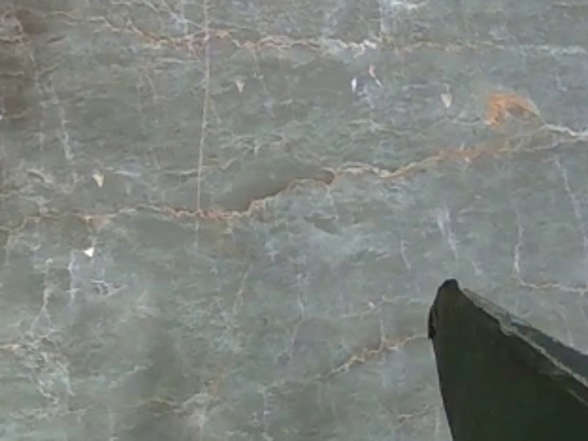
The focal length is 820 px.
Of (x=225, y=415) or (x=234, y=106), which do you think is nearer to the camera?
(x=225, y=415)

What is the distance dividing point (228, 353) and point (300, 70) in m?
0.100

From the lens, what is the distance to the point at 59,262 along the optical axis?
0.820 ft

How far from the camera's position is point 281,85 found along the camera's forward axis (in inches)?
10.99

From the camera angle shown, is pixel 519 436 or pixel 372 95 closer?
pixel 519 436

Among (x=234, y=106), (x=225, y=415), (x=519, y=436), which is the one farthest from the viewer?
(x=234, y=106)

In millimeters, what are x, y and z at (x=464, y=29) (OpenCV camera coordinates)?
(60, -69, 298)

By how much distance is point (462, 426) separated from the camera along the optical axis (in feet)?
0.459

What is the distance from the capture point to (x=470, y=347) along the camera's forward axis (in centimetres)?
13.5

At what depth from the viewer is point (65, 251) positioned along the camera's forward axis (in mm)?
251

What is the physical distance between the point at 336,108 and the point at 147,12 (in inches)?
2.85

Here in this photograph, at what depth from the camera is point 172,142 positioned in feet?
0.874

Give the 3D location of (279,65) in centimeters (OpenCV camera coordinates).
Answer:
(-0.5, -5.3, 28.1)

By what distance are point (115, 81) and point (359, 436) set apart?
13.9 cm

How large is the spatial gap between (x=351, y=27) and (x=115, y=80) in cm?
8.5

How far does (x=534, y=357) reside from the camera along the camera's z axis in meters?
0.111

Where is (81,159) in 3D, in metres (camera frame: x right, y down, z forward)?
(-0.069, -0.020, 0.259)

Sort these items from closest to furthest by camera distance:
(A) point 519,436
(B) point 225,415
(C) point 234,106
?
(A) point 519,436, (B) point 225,415, (C) point 234,106

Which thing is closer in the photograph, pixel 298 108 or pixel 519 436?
pixel 519 436

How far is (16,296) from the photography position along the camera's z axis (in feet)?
0.803

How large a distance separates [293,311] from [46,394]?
3.18 inches

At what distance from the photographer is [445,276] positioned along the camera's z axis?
0.903 ft

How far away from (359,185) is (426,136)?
1.21 inches
